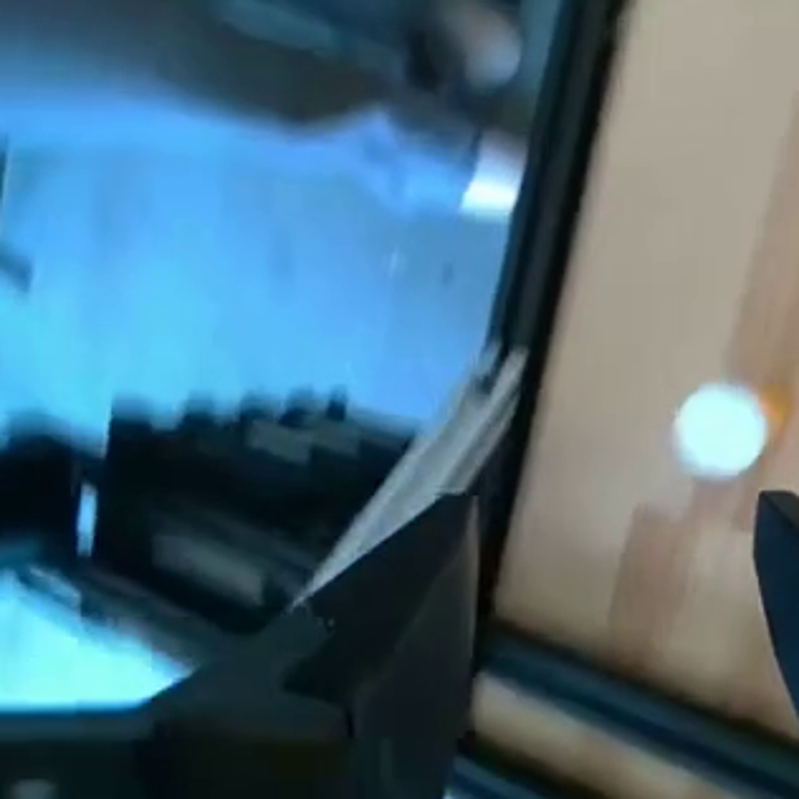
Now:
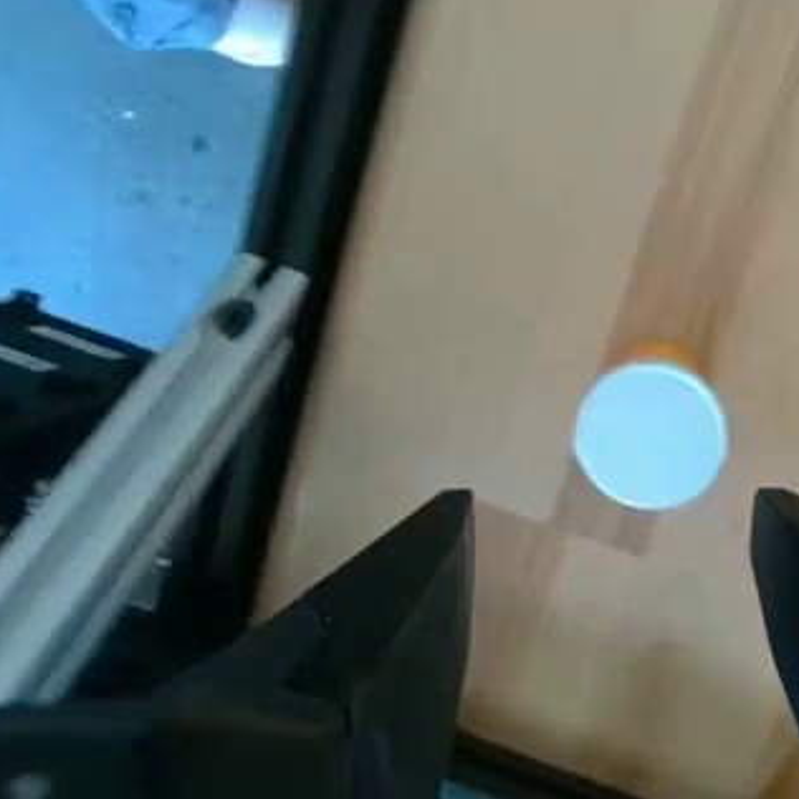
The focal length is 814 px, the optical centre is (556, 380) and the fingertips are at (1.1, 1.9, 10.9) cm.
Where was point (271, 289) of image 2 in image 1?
[507, 361]
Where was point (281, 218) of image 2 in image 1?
[513, 309]
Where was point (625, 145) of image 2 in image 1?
[722, 259]
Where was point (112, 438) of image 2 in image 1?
[402, 473]
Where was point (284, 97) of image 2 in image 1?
[515, 221]
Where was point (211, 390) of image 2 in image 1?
[466, 435]
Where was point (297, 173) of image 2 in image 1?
[523, 282]
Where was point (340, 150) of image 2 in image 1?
[550, 253]
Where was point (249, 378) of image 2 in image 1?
[490, 425]
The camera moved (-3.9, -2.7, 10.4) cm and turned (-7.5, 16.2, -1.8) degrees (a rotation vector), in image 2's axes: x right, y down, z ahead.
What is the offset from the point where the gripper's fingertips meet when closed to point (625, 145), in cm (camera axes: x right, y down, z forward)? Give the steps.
Match in image 1: (722, 259)
Lens distortion: small
Without the rotation = (722, 259) rotated by (7.5, -16.2, 1.8) degrees = (496, 152)
Disparity in x = 496 − 625 = -129 px
Pixels from centre = 496 − 556 = -60 px
Depth = (focal length × move right − pixels from centre × move ahead) ÷ disparity = (814 × (-3.9) − (-60) × 10.4) ÷ (-129) = (-3174.6 − (-624)) ÷ (-129) = -2550.6 ÷ (-129) = 19.8 cm
Right of the camera = (x − centre x) × depth ÷ focal length = (625 − 556) × 19.8 ÷ 814 = 1.7 cm
Down from the camera = (y − centre y) × depth ÷ focal length = (145 − 380) × 19.8 ÷ 814 = -5.7 cm
Offset = (right, down, depth) − fingertips = (1.7, -5.7, 19.8) − (1.1, 1.9, 10.9) = (0.6, -7.6, 8.9) cm
Between the fingers? no
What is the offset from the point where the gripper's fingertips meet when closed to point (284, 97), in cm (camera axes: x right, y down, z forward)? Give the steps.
Match in image 1: (515, 221)
Lens distortion: small
Without the rotation = (515, 221) rotated by (7.5, -16.2, 1.8) degrees = (275, 88)
Disparity in x = 275 − 284 = -9 px, too small to triangulate
Depth by eye ≈ 20.4 cm
Right of the camera = (x − centre x) × depth ÷ focal length = (284 − 556) × 20.4 ÷ 814 = -6.8 cm
Down from the camera = (y − centre y) × depth ÷ focal length = (97 − 380) × 20.4 ÷ 814 = -7.1 cm
Offset = (right, down, depth) − fingertips = (-6.8, -7.1, 20.4) − (1.1, 1.9, 10.9) = (-7.9, -9.0, 9.5) cm
Between the fingers? no
